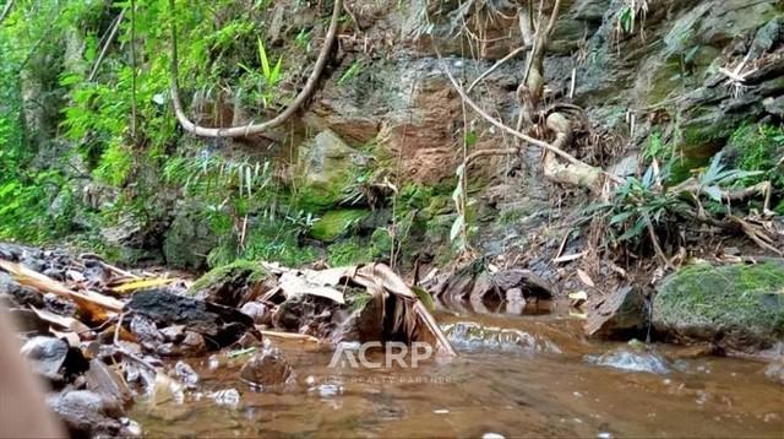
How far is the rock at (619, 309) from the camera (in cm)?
333.4
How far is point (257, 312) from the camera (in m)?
3.457
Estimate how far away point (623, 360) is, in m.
2.641
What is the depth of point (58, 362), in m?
1.835
